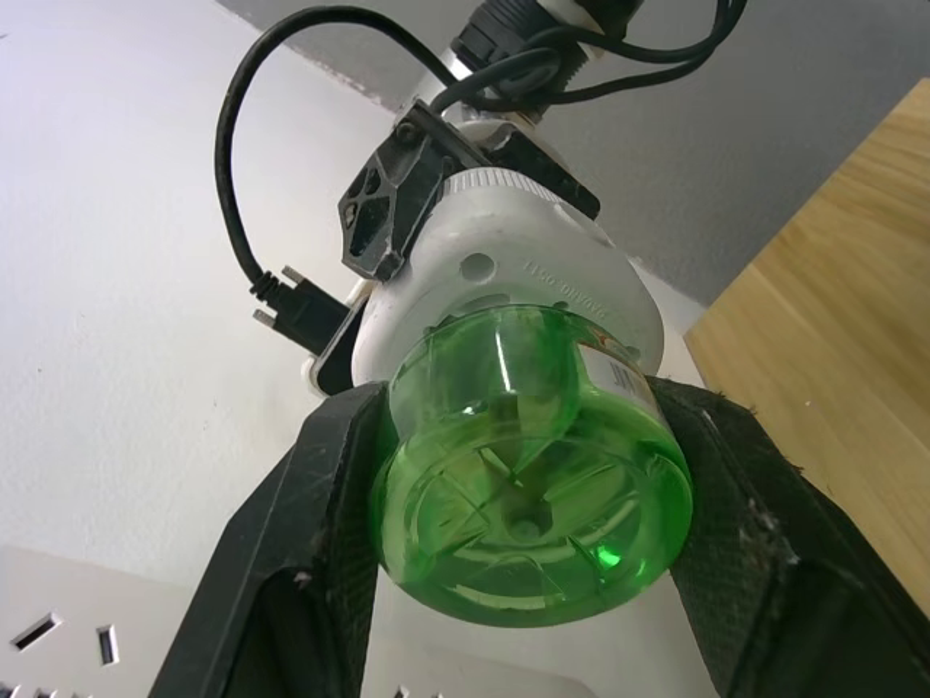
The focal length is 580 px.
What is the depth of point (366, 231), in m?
0.123
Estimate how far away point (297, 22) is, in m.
0.180
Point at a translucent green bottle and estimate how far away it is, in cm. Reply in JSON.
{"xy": [531, 495], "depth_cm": 7.3}
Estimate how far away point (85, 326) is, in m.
0.231
